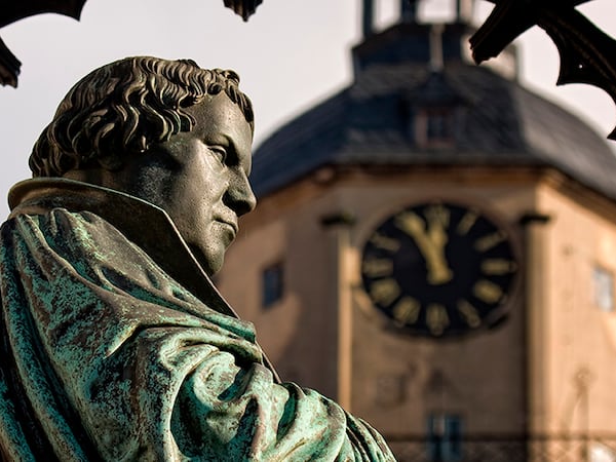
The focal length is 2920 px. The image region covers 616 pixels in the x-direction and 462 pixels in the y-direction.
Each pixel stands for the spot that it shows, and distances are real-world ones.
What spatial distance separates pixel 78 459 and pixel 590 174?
4071cm

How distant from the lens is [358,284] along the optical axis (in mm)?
43885

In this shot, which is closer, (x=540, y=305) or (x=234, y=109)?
(x=234, y=109)

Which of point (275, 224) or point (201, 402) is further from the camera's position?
point (275, 224)

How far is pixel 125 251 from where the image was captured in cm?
461

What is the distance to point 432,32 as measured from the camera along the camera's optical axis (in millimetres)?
45522

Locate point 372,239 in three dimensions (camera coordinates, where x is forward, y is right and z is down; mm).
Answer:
(44043, 967, 132)

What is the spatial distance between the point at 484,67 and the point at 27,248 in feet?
135

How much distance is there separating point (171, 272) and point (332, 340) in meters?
38.8

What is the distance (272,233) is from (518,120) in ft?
13.6

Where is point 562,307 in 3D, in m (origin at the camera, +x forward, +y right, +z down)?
(44.07, 3.83, 1.15)

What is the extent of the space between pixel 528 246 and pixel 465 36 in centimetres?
340

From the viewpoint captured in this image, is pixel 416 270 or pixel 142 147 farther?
pixel 416 270

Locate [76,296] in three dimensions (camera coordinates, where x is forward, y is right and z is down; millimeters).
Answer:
(4458, -354, 100)

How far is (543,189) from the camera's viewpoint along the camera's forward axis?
43.6m

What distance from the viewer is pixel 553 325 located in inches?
1729

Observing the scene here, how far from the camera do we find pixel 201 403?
14.1ft

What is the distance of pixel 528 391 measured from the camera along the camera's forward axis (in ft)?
141

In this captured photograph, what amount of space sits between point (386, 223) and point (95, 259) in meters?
39.5

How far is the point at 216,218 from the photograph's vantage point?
15.6 ft

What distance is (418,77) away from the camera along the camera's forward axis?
148 ft
